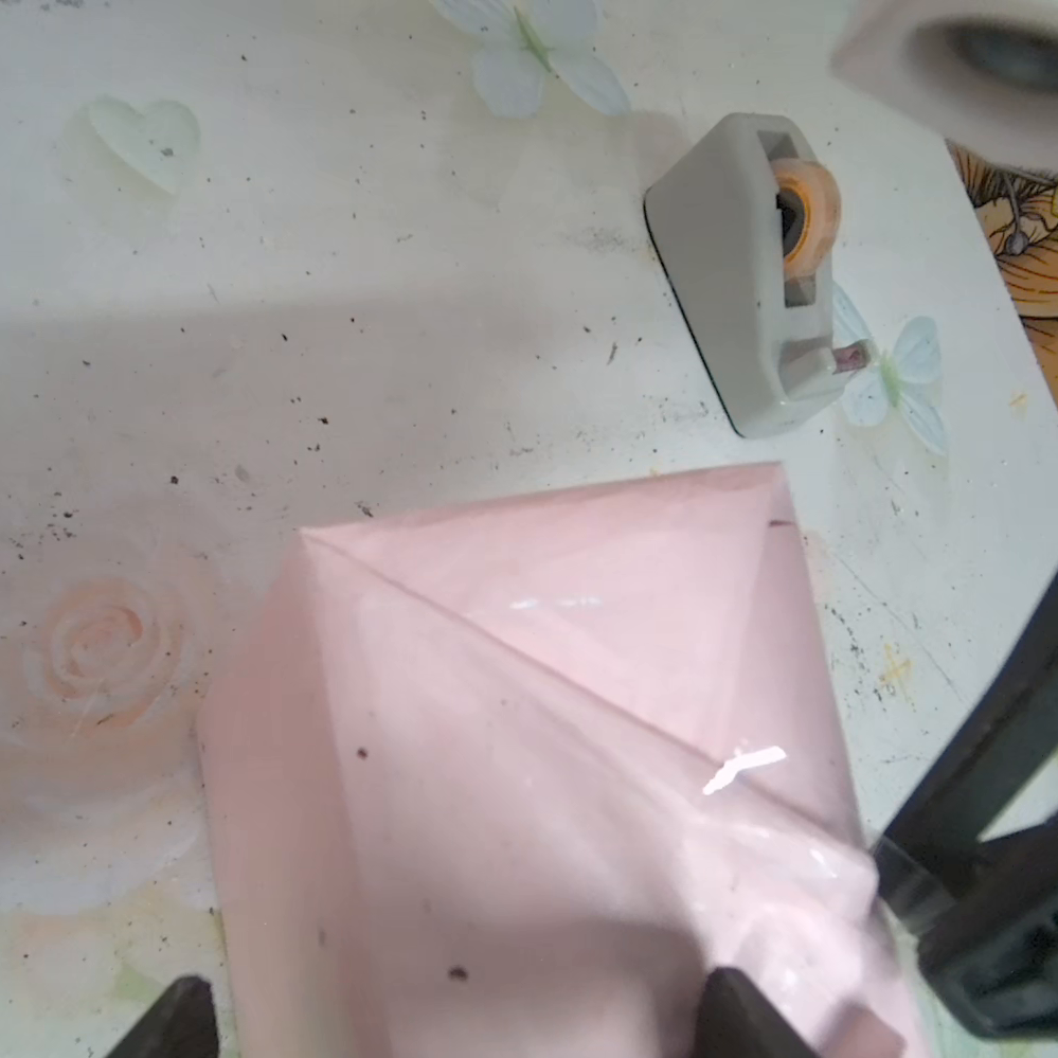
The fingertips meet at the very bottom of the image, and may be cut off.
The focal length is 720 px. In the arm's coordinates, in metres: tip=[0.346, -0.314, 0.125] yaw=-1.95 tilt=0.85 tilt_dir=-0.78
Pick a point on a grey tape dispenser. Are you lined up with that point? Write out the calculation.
Grey tape dispenser: pixel (735, 287)
Going straight down, the gripper lands at: (454, 1025)
Gap right in the picture: about 0.167 m
Gap up in the picture: about 0.231 m
Picture right, in the arm's axes = (cos(yaw), sin(yaw)) = (cos(-1.95), sin(-1.95)) = (-0.370, -0.929)
Picture up, in the arm's axes = (-sin(yaw), cos(yaw)) = (0.929, -0.370)
Move = gap right * picture right + gap up * picture up = 0.167 * (-0.370, -0.929) + 0.231 * (0.929, -0.370) = (0.153, -0.241) m
New position = tip + move = (0.346, -0.314) + (0.153, -0.241) = (0.499, -0.555) m
Distance to move = sqrt(0.153^2 + (-0.241)^2) = 0.285 m
Lined up (within 0.02 m)? 0.285 >= 0.02, so no
